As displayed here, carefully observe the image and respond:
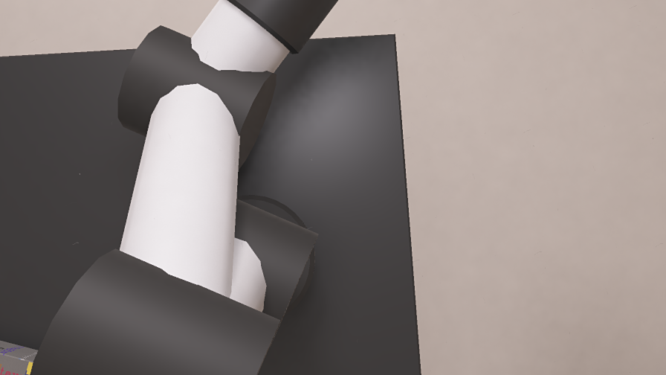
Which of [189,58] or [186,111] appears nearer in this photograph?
[186,111]

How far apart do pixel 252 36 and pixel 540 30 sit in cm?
108.5

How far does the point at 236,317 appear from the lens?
28.5cm

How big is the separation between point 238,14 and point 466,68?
39.06 inches

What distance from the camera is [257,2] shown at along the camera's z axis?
420mm

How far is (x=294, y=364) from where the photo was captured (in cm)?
53.3

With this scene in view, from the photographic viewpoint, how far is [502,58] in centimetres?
134.7

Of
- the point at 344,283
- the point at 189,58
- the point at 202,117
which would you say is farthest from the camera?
the point at 344,283

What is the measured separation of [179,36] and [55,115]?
17.5 cm

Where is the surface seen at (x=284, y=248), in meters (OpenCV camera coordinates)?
(-0.030, 0.038, 0.384)

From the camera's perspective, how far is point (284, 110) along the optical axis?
55.2 centimetres

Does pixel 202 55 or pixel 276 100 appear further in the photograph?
pixel 276 100

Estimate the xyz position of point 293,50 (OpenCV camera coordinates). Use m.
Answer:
(-0.029, -0.100, 0.450)

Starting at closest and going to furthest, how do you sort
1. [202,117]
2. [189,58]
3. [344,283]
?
[202,117] → [189,58] → [344,283]

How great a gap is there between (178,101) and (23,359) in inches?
10.13

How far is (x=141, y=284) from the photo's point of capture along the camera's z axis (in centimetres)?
28.2

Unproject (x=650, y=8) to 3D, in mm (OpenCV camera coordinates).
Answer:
(703, -396, 1364)

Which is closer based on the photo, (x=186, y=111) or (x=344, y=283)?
(x=186, y=111)

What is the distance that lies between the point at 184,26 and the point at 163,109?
0.995 m

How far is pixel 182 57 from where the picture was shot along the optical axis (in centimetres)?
42.9

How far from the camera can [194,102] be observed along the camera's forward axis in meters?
0.408

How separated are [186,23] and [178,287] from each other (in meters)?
1.149

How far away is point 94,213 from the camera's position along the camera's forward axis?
0.540 meters
